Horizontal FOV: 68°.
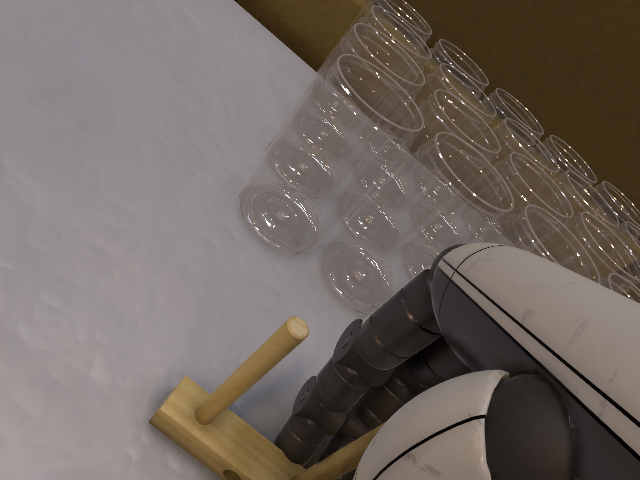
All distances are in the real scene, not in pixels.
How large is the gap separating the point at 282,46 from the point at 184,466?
458mm

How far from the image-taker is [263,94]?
0.45 meters

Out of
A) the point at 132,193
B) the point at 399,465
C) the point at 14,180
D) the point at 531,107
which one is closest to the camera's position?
the point at 399,465

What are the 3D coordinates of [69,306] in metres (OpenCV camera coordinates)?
(-0.116, 0.031, 0.221)

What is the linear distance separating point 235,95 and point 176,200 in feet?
0.51

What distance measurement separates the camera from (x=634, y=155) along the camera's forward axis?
53.0 cm

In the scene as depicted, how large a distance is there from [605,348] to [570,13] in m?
0.51

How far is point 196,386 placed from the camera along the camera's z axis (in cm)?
21.6

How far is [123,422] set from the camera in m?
0.20

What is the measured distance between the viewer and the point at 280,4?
21.85 inches

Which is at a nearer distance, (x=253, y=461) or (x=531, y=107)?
(x=253, y=461)

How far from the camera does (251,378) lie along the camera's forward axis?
0.590ft

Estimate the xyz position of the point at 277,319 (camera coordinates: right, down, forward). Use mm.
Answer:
(-26, 48, 288)

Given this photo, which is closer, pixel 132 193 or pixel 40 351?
pixel 40 351

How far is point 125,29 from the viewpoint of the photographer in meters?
0.38

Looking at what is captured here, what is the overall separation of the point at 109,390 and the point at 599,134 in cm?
54.8

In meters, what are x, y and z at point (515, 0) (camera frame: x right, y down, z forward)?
(0.203, -0.248, 0.496)

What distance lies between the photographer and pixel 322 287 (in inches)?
12.94

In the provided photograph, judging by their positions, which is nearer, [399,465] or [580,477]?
[580,477]

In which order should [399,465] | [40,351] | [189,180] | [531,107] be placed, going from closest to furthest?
[399,465] → [40,351] → [189,180] → [531,107]

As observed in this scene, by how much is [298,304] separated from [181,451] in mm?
118

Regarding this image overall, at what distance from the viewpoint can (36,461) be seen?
0.585 feet

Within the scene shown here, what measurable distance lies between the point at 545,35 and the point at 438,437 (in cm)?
52.2
